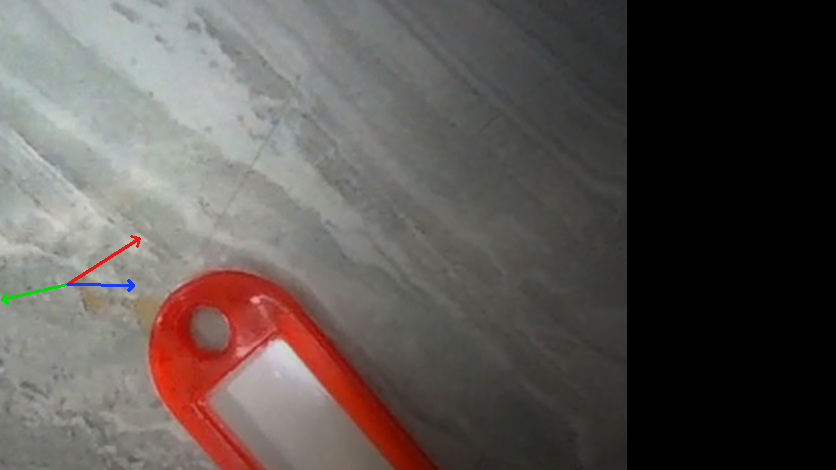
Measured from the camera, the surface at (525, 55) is 86 millimetres away.
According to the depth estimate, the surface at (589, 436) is 88 millimetres from the camera.
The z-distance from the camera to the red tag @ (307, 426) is 97 millimetres.
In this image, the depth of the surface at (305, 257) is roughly 95 millimetres.
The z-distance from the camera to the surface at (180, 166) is 98 millimetres.
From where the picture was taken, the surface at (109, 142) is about 100 millimetres away.
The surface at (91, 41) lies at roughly 100 millimetres from the camera.
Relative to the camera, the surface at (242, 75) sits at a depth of 95 millimetres.
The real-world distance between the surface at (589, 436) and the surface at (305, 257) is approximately 40 millimetres.
